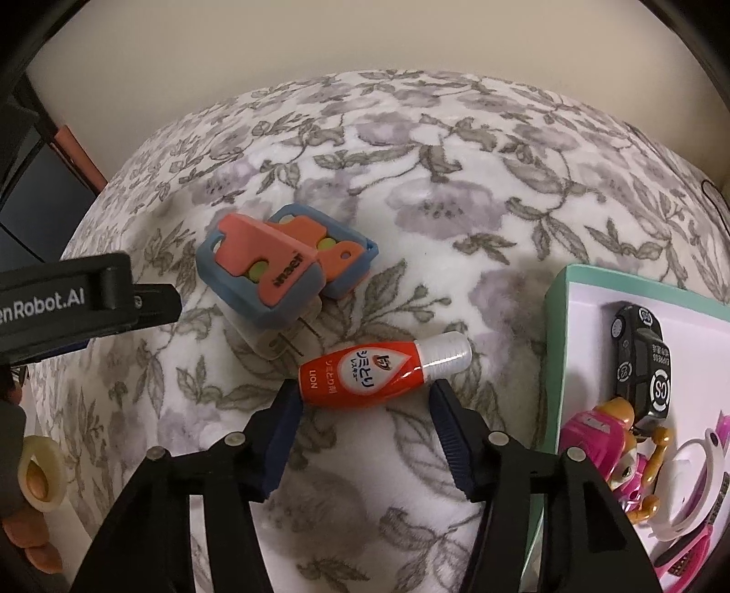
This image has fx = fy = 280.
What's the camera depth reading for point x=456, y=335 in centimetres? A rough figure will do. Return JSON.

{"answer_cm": 12}

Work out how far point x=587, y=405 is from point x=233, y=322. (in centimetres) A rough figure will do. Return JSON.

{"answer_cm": 18}

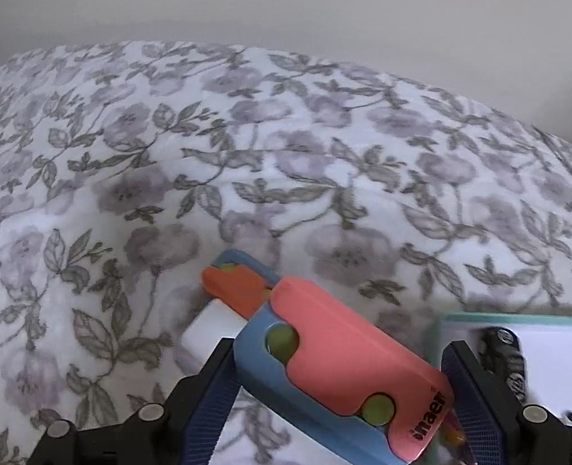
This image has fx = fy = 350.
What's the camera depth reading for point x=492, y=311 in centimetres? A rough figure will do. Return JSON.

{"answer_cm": 25}

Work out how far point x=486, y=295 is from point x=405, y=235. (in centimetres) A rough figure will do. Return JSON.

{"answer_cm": 9}

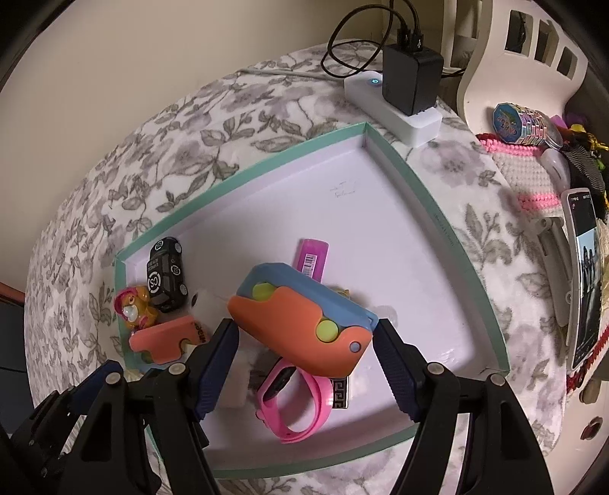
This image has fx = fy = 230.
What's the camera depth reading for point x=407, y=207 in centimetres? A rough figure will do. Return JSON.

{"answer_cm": 17}

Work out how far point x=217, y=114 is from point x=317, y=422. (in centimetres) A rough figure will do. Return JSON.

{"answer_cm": 37}

